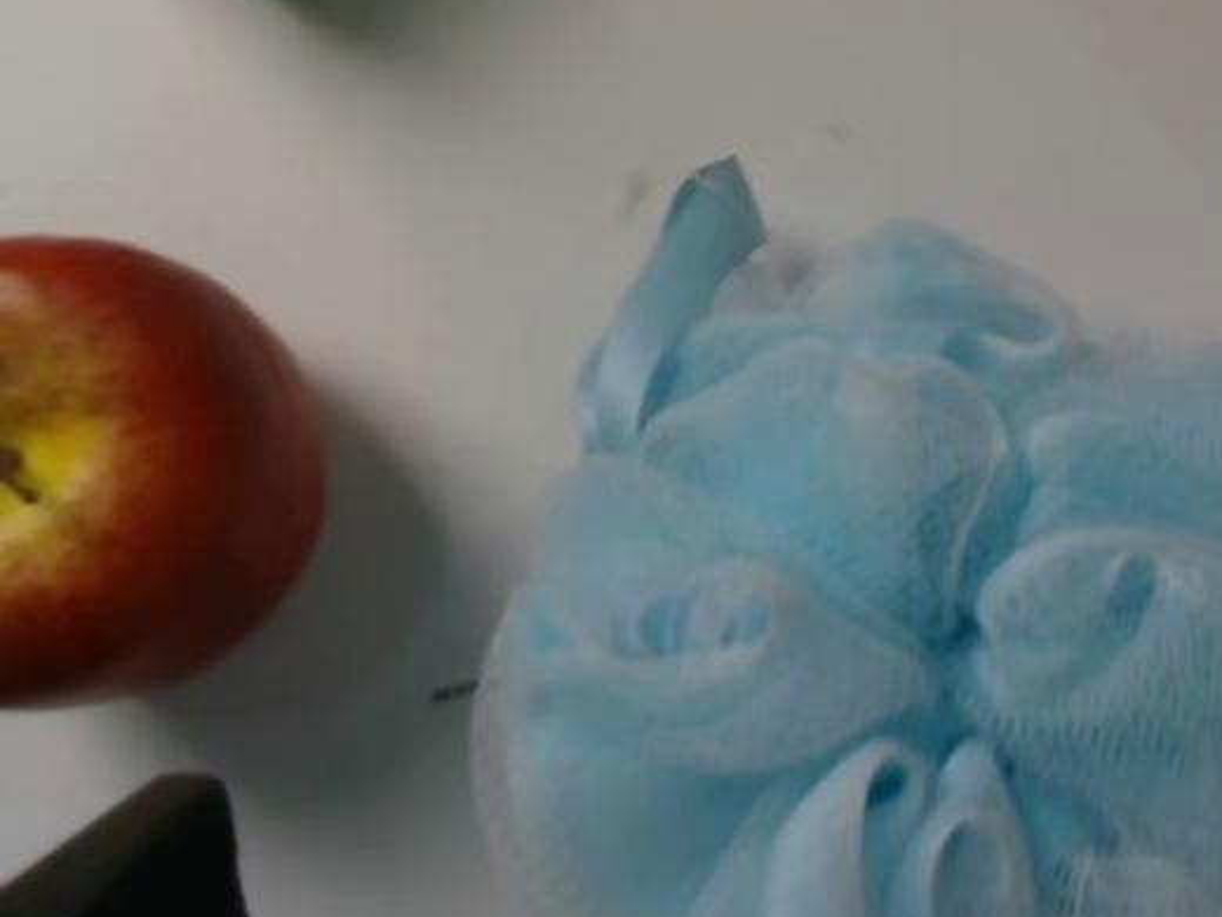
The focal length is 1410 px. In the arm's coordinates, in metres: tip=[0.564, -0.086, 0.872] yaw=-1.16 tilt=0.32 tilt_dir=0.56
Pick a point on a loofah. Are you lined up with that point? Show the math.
Loofah: pixel (941, 654)
Where the gripper would land: (805, 676)
Gap right in the picture ≈ 0.017 m
Gap up in the picture ≈ 0.000 m
Picture right, in the arm's axes = (cos(yaw), sin(yaw)) = (cos(-1.16), sin(-1.16)) = (0.399, -0.917)
Picture up, in the arm's axes = (-sin(yaw), cos(yaw)) = (0.917, 0.399)
Move = gap right × picture right + gap up × picture up = 0.017 × (0.399, -0.917) + 0.000 × (0.917, 0.399) = (0.007, -0.016) m
Target = tip + move = (0.564, -0.086) + (0.007, -0.016) = (0.571, -0.102) m
Length of the move = √(0.007² + (-0.016)²) = 0.017 m
Lined up (within 0.02 m)? 0.017 < 0.02, so yes
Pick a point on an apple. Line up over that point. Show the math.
Apple: pixel (130, 464)
Where the gripper would land: (805, 676)
Gap right in the picture ≈ -0.101 m
Gap up in the picture ≈ 0.022 m
Picture right, in the arm's axes = (cos(yaw), sin(yaw)) = (cos(-1.16), sin(-1.16)) = (0.399, -0.917)
Picture up, in the arm's axes = (-sin(yaw), cos(yaw)) = (0.917, 0.399)
Move = gap right × picture right + gap up × picture up = -0.101 × (0.399, -0.917) + 0.022 × (0.917, 0.399) = (-0.020, 0.101) m
Target = tip + move = (0.564, -0.086) + (-0.020, 0.101) = (0.544, 0.015) m
Length of the move = √((-0.020)² + 0.101²) = 0.103 m
Lined up already (within 0.02 m)? 0.103 ≥ 0.02, so no
